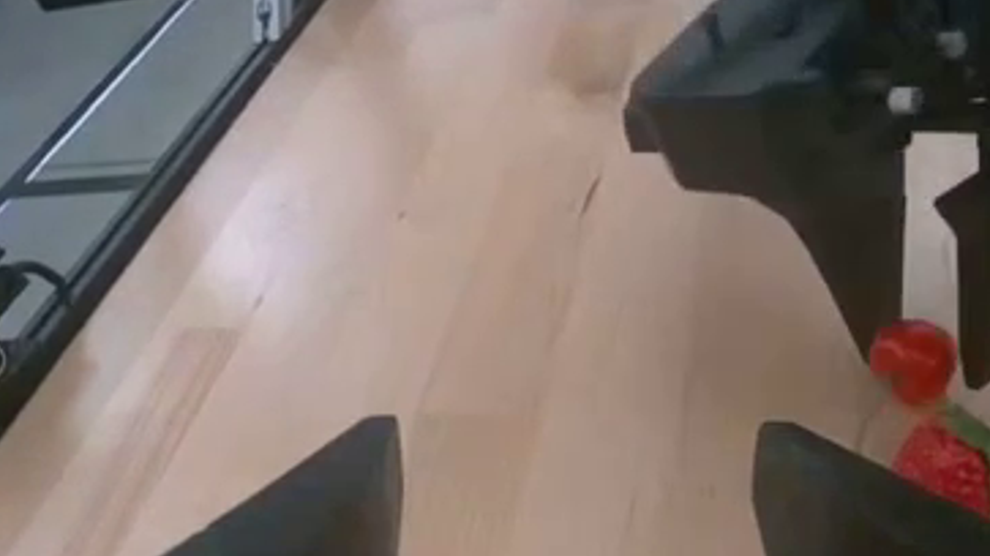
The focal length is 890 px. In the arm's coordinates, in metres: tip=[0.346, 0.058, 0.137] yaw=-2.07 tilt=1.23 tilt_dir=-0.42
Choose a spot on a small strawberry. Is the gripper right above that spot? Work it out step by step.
Small strawberry: pixel (969, 461)
Spot straight below the gripper: below the image
Error right in the image ≈ 0.091 m
Error up in the image ≈ 0.085 m
Image right, in the arm's axes = (cos(yaw), sin(yaw)) = (cos(-2.07), sin(-2.07)) = (-0.479, -0.878)
Image up, in the arm's axes = (-sin(yaw), cos(yaw)) = (0.878, -0.479)
Move = error right · image right + error up · image up = 0.091 · (-0.479, -0.878) + 0.085 · (0.878, -0.479) = (0.031, -0.121) m
New position = tip + move = (0.346, 0.058) + (0.031, -0.121) = (0.377, -0.063) m
Length of the move = √(0.031² + (-0.121)²) = 0.125 m
Lined up (within 0.02 m)? 0.125 ≥ 0.02, so no
